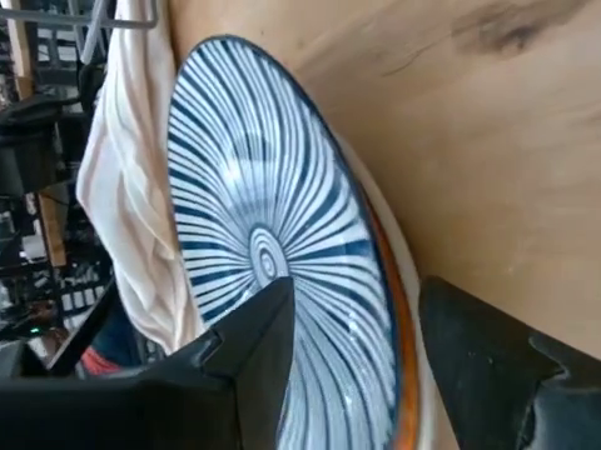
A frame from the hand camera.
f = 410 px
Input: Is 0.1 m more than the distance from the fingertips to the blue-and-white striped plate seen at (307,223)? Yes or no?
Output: yes
